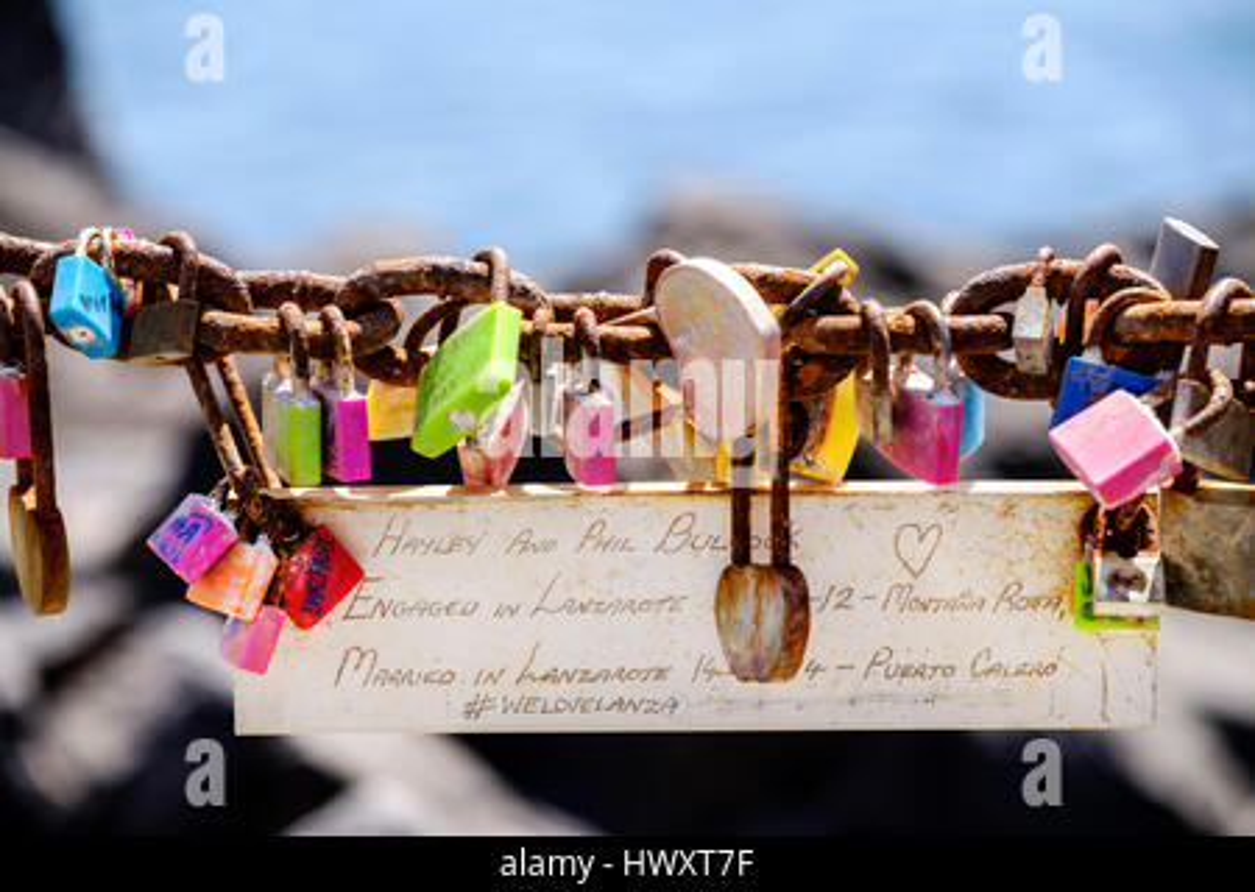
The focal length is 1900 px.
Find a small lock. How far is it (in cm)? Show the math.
Pixel: (720, 347)
Endpoints: (695, 260), (746, 433)
Apparent span = sqrt((746 - 695)**2 + (433 - 260)**2) = 180 px
Actual span ~ 4.9 cm
Distance = focal length * actual span / apparent span = 1900 * 4.9 / 180 = 51.7 cm
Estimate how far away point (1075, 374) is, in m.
0.518
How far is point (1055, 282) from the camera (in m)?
0.535
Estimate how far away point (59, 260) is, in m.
0.530
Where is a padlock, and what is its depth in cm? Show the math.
Pixel: (762, 586)
Endpoints: (762, 681), (782, 388)
Apparent span = sqrt((782 - 762)**2 + (681 - 388)**2) = 294 px
Actual span ~ 8.4 cm
Distance = focal length * actual span / apparent span = 1900 * 8.4 / 294 = 54.3 cm
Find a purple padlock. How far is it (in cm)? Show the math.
Pixel: (344, 408)
Endpoints: (330, 305), (350, 480)
Apparent span = sqrt((350 - 330)**2 + (480 - 305)**2) = 176 px
Actual span ~ 5.0 cm
Distance = focal length * actual span / apparent span = 1900 * 5.0 / 176 = 54.0 cm
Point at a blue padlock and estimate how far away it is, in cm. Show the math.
Pixel: (1100, 372)
Endpoints: (1058, 425), (1142, 288)
Apparent span = sqrt((1142 - 1058)**2 + (425 - 288)**2) = 161 px
Actual span ~ 4.4 cm
Distance = focal length * actual span / apparent span = 1900 * 4.4 / 161 = 51.9 cm
